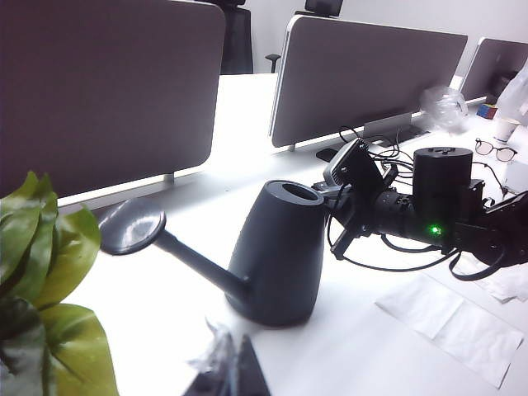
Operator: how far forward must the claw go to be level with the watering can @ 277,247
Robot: Approximately 31.3 cm.
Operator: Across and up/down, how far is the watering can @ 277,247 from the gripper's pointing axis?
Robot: Go 1.4 cm to the right and 19.8 cm down.
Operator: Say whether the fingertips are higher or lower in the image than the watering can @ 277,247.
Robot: The fingertips are lower in the image.
